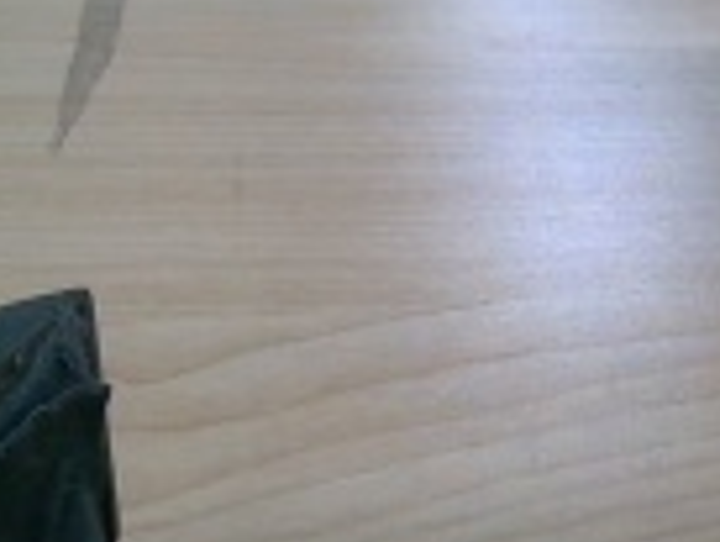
the spot at pixel (638, 255) or the spot at pixel (433, 534) in front	the spot at pixel (433, 534)
depth order the spot at pixel (407, 281) vs the spot at pixel (391, 55) - farther	the spot at pixel (391, 55)
the spot at pixel (396, 144) depth value	23.6 cm
camera-to-spot at pixel (317, 281) distance	20.1 cm
the spot at pixel (612, 502) distance to camera	16.1 cm
the spot at pixel (407, 281) distance from the spot at pixel (396, 144)	4.4 cm
